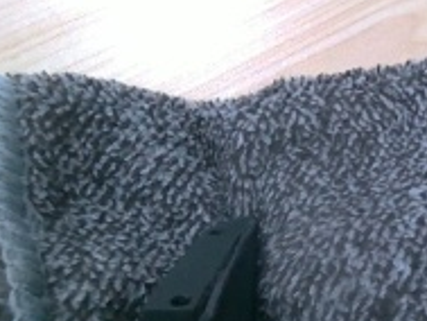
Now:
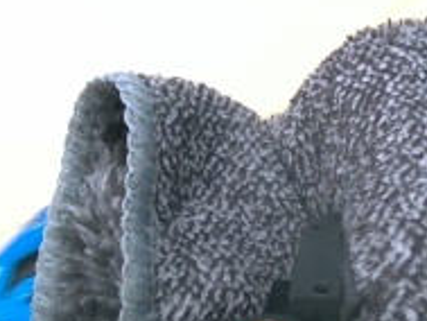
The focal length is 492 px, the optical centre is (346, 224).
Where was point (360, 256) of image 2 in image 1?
moved
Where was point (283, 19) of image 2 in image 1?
out of view
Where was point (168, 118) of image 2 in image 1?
moved
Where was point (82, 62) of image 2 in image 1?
out of view
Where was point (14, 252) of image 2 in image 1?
out of view
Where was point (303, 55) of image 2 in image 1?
out of view
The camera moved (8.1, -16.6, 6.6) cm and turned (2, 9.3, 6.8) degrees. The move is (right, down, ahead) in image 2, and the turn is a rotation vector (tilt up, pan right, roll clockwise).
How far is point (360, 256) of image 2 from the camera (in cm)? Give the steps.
Match in image 1: it moved, so can't triangulate
Depth by eye ≈ 7.5 cm
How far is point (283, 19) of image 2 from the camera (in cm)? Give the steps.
Match in image 1: out of view, so can't triangulate
Depth by eye ≈ 22.5 cm
